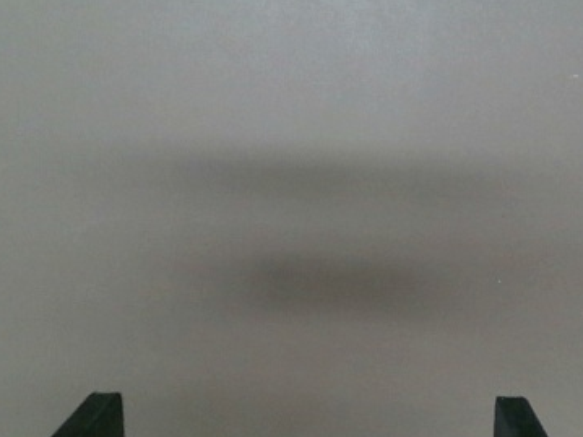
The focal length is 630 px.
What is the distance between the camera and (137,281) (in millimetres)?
486

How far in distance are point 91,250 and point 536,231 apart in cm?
33.0

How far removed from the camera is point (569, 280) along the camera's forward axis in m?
0.461

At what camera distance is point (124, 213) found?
47.4 cm

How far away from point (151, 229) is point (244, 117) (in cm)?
10.8

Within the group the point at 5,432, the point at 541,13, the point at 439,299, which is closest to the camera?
the point at 541,13

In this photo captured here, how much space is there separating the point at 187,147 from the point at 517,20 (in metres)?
0.251

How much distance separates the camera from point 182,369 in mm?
500

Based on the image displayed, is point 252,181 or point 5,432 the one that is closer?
point 252,181

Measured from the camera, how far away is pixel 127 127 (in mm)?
459

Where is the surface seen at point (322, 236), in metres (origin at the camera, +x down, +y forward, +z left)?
(0.013, 0.468, -0.024)

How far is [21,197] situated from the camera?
1.565 feet

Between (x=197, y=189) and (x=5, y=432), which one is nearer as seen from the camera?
(x=197, y=189)

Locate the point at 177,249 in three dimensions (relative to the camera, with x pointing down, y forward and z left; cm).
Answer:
(2.2, 47.8, 8.3)

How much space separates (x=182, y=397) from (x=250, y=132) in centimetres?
21.2

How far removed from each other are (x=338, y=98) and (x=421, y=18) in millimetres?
80

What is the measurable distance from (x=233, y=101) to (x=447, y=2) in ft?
0.545

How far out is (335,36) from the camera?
433 millimetres

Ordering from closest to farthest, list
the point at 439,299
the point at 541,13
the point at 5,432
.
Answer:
1. the point at 541,13
2. the point at 439,299
3. the point at 5,432

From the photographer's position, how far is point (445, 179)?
1.481ft

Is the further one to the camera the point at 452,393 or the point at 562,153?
the point at 452,393

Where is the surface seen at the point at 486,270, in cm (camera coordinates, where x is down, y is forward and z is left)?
(3.9, 46.5, -14.6)

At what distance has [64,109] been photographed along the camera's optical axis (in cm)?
46.0
